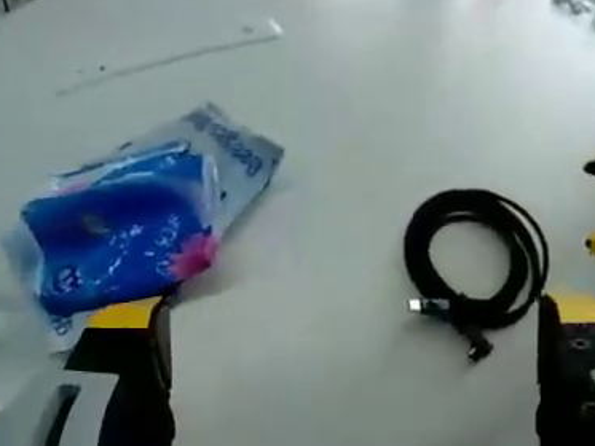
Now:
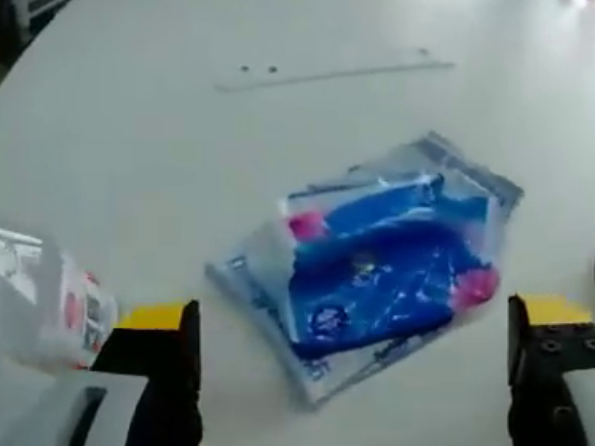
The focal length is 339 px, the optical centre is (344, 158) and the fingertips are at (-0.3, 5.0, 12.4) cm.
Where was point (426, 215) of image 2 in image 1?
[143, 179]
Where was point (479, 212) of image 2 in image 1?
[197, 173]
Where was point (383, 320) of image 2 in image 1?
[105, 281]
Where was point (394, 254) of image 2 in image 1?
[122, 220]
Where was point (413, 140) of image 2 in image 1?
[189, 113]
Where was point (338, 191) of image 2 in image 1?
[100, 167]
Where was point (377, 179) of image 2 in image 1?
[131, 152]
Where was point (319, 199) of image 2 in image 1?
[84, 176]
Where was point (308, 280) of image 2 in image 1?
[53, 244]
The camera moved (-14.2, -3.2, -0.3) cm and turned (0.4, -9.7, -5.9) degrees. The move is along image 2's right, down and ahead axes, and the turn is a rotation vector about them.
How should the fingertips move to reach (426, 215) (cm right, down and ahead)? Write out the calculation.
In image 1: (143, 179)
Lens distortion: too large to triangulate
Depth by eye ≈ 20.6 cm
Right of the camera ≈ 5.2 cm
Down from the camera ≈ 3.6 cm
From the fingertips = (right, down, depth) − fingertips = (5.2, 3.6, 20.6) − (-0.3, 5.0, 12.4) = (5.5, -1.4, 8.2) cm
Would the fingertips close on that exact spot? no
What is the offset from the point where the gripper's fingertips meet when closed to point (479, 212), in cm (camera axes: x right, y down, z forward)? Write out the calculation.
In image 1: (197, 173)
Lens distortion: too large to triangulate
Depth by eye ≈ 20.5 cm
Right of the camera ≈ 8.7 cm
Down from the camera ≈ 3.5 cm
From the fingertips = (right, down, depth) − fingertips = (8.7, 3.5, 20.5) − (-0.3, 5.0, 12.4) = (9.0, -1.5, 8.1) cm
Would the fingertips close on that exact spot? no
